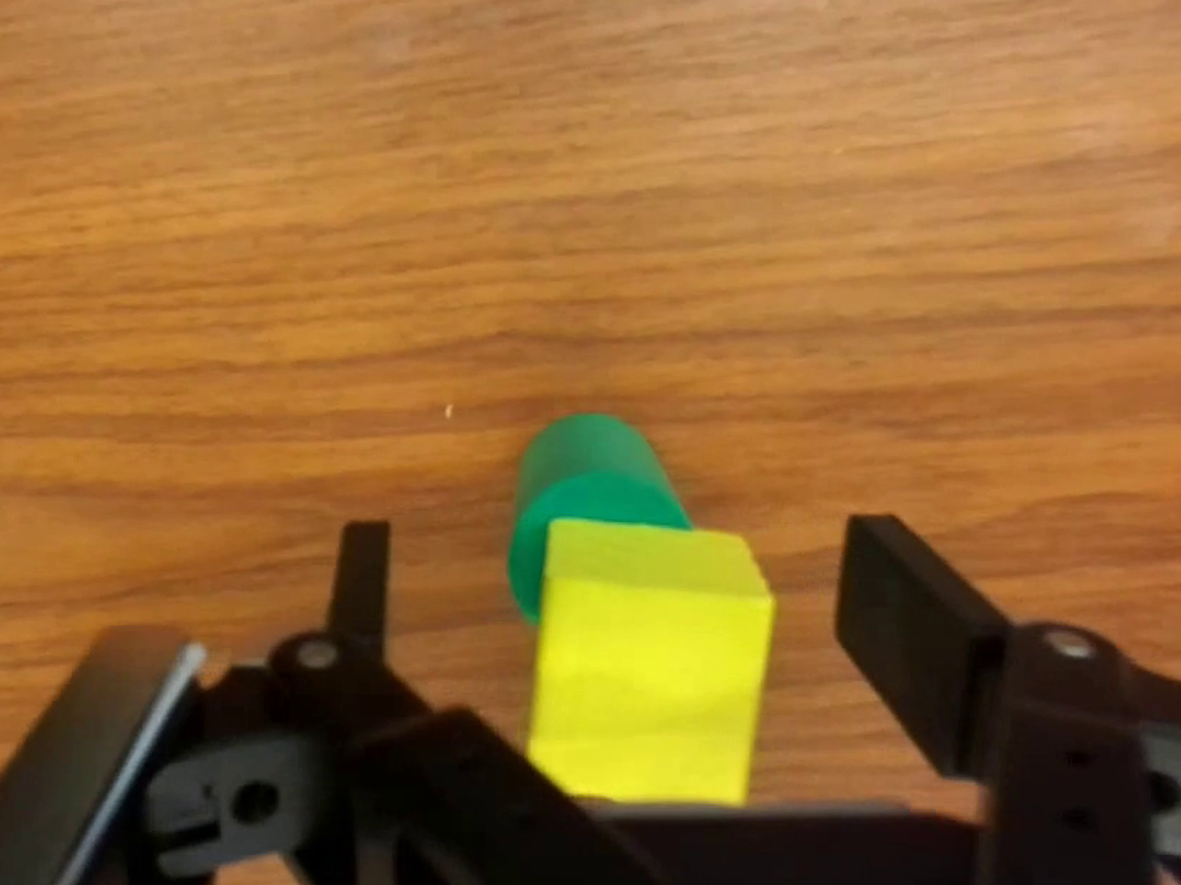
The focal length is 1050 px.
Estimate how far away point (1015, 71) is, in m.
0.21
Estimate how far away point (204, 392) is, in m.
0.23
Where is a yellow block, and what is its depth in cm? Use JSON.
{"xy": [657, 606], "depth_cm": 14.1}
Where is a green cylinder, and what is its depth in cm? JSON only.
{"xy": [594, 476], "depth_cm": 17.3}
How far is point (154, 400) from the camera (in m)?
0.23
